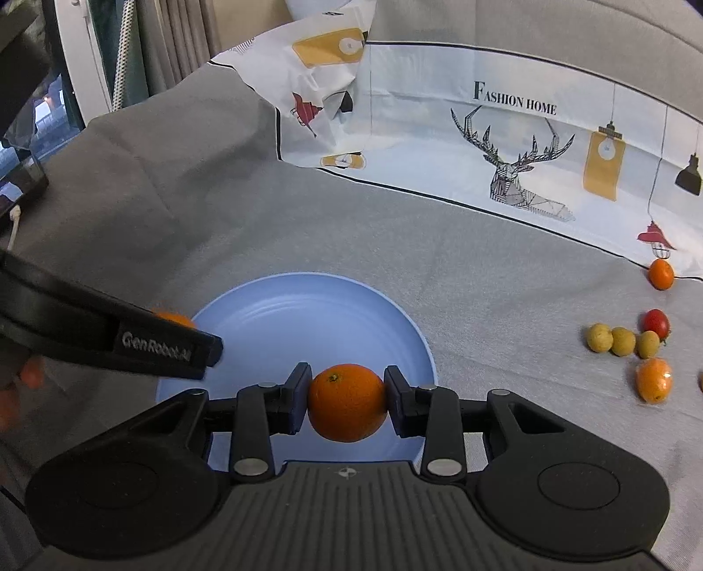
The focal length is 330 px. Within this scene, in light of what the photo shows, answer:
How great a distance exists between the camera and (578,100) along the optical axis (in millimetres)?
310

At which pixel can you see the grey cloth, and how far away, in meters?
[483,272], 0.291 meters

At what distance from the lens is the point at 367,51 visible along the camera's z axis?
397mm

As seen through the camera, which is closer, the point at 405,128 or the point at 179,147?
the point at 179,147

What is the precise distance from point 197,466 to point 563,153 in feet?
1.705

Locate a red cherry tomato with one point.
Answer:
(657,321)

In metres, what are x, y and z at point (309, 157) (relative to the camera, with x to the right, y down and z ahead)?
(-0.056, -0.195, 0.438)

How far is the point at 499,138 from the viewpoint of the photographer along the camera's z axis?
0.406m

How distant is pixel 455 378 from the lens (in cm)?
22.4

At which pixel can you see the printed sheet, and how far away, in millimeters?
(438,132), 441 millimeters

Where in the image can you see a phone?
(19, 183)

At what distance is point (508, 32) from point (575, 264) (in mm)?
328

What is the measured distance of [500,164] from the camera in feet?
1.345

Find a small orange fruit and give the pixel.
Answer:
(655,381)

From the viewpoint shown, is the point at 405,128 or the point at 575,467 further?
the point at 405,128

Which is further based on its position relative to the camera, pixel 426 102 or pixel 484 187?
pixel 426 102

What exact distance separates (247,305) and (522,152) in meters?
0.425

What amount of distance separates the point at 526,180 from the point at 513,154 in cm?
5.2

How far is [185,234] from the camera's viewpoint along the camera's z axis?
0.969ft

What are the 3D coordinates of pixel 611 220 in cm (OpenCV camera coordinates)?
(35.5, -10.0, 33.0)

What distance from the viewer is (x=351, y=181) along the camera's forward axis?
400mm

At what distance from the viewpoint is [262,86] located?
343 millimetres
